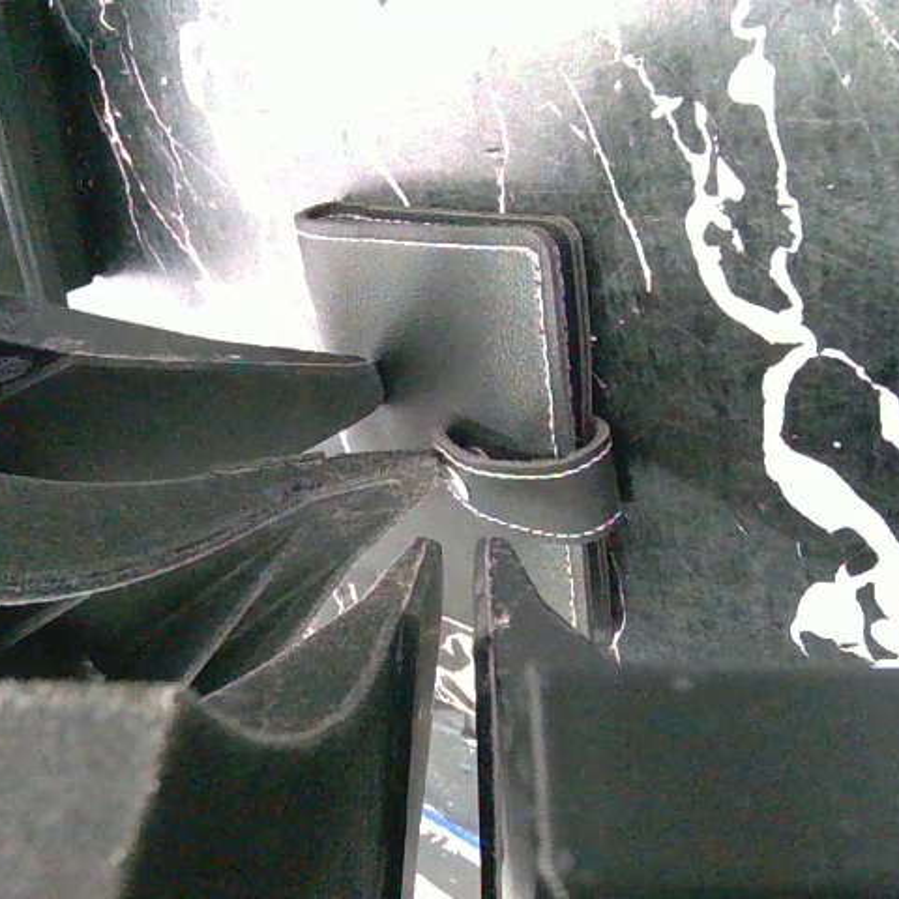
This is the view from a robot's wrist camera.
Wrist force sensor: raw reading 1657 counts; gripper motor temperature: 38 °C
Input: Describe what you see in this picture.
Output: Dark gripper fingers reach toward a dark, leather-look wallet or card holder with a strap and pale stitching, on a black surface with white marble-like veins and a bright glare.
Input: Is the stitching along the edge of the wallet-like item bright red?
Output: No, the stitching along its edge is white.
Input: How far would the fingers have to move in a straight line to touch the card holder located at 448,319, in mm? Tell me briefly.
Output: 50 mm in a straight line.
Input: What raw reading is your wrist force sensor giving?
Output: My wrist force sensor is giving a raw reading of 1657 counts.
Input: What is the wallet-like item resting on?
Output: It is resting on a dark surface with white, marble-like veins.
